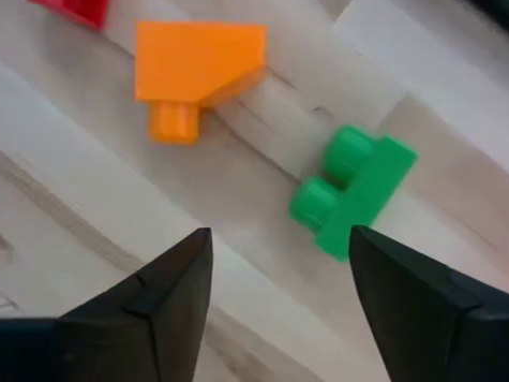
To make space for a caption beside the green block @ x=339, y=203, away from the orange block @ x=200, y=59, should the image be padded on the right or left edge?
right
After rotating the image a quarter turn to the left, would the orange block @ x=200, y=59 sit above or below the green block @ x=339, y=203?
below
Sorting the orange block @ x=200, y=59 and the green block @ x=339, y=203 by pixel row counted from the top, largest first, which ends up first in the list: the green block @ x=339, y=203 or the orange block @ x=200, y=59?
the green block
